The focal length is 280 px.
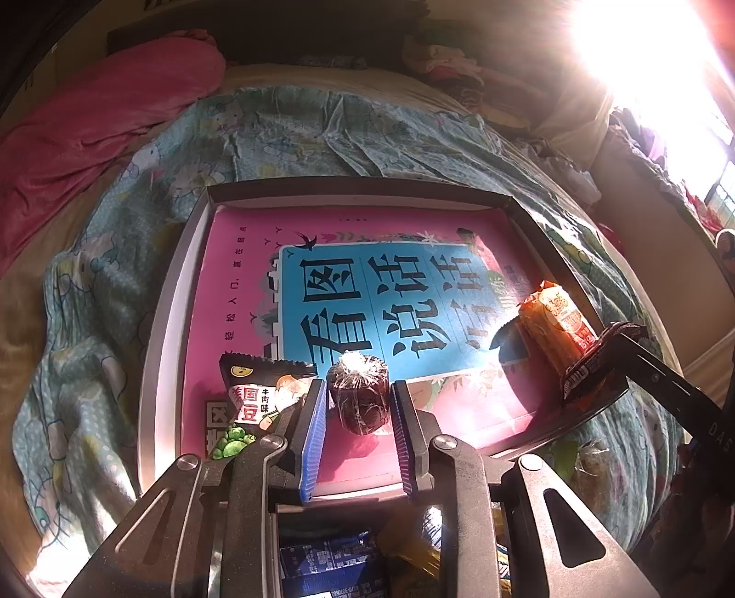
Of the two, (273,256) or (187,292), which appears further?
(273,256)

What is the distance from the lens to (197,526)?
0.05 m

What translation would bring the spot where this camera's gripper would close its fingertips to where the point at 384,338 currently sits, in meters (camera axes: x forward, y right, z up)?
(0.040, 0.014, 0.021)

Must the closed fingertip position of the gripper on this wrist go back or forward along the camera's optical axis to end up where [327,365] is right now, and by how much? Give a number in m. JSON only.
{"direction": "forward", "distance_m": 0.025}

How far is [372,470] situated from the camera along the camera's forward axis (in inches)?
4.96

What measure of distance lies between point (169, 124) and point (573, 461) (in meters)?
0.64

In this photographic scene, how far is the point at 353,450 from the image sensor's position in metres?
0.13

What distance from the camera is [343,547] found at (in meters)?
0.09

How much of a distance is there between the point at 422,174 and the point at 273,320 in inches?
9.98

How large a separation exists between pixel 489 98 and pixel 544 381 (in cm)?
164.9

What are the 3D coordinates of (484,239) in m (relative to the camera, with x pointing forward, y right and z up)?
(0.244, 0.116, 0.071)

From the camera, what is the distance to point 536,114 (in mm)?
1121

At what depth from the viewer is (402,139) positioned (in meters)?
0.40

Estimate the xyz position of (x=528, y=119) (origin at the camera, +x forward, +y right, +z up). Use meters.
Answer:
(1.159, 0.979, 1.151)

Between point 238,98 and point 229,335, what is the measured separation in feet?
1.59

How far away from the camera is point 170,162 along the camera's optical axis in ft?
0.91

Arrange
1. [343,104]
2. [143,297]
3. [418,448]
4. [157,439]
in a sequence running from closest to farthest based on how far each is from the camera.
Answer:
[418,448], [157,439], [143,297], [343,104]

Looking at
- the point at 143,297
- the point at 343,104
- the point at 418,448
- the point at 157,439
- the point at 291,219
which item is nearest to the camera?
the point at 418,448

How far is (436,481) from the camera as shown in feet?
0.23

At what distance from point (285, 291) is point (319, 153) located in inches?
8.88

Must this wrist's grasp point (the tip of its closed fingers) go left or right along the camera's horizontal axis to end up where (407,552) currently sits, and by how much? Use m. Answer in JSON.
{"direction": "right", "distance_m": 0.019}

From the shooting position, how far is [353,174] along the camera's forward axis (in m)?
0.29

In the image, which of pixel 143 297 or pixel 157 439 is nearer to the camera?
pixel 157 439

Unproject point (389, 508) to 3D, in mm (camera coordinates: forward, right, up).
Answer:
(110, 13, -91)

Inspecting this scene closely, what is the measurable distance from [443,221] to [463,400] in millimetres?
170

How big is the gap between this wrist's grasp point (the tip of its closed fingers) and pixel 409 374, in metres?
0.04

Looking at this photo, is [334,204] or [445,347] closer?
[445,347]
